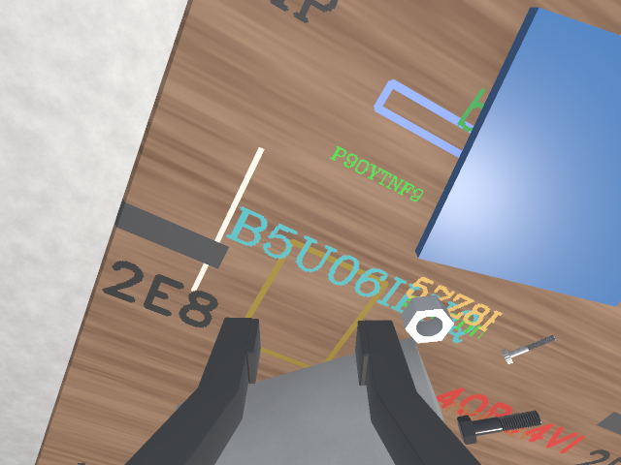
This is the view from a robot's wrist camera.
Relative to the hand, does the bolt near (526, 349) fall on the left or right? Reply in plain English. From what I can see, right.
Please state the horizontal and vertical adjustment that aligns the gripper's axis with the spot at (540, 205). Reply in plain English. 3.6 in right and 1.0 in up.
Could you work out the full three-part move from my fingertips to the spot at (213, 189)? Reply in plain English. The move is 1.5 in left, 1.2 in up and 2.0 in forward.
